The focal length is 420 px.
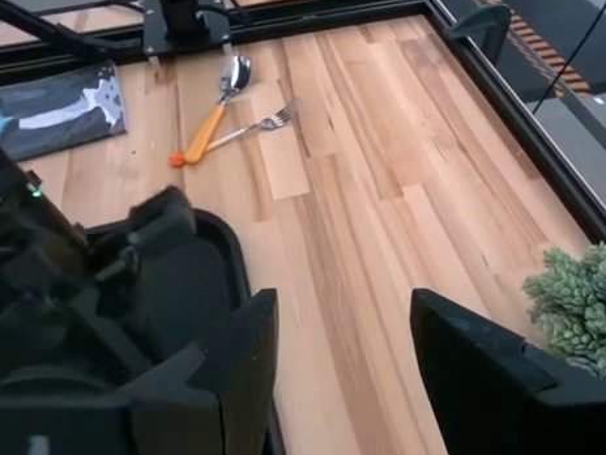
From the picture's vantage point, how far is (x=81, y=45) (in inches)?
23.23

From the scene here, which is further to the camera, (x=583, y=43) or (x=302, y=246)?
(x=583, y=43)

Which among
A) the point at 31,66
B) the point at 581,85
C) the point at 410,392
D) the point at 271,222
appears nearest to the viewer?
the point at 410,392

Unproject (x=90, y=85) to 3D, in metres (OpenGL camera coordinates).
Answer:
(-0.289, 0.193, -0.581)

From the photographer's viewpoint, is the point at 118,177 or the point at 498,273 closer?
the point at 498,273

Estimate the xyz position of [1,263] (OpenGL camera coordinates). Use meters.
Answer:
(-0.131, -0.016, -0.186)

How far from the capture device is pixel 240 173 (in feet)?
1.586

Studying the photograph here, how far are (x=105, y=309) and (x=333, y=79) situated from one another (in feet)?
1.439

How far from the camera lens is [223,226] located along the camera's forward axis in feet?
1.350

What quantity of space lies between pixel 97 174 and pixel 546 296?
46.9cm

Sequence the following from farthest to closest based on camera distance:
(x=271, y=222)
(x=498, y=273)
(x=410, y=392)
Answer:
(x=271, y=222) > (x=498, y=273) > (x=410, y=392)

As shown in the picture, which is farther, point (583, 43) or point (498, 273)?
point (583, 43)

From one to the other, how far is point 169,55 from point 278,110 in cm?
20.0

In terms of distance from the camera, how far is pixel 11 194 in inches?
8.61

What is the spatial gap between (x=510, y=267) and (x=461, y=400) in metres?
0.359

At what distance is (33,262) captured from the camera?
7.63 inches

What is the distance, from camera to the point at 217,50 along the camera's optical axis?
0.625 metres

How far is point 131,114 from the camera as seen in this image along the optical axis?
0.552m

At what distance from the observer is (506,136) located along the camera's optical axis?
0.496 metres

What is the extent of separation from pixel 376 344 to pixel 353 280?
0.211ft

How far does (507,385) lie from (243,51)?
63.4 cm

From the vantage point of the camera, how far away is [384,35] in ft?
2.060

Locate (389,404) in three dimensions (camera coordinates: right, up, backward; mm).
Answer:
(69, -140, -332)
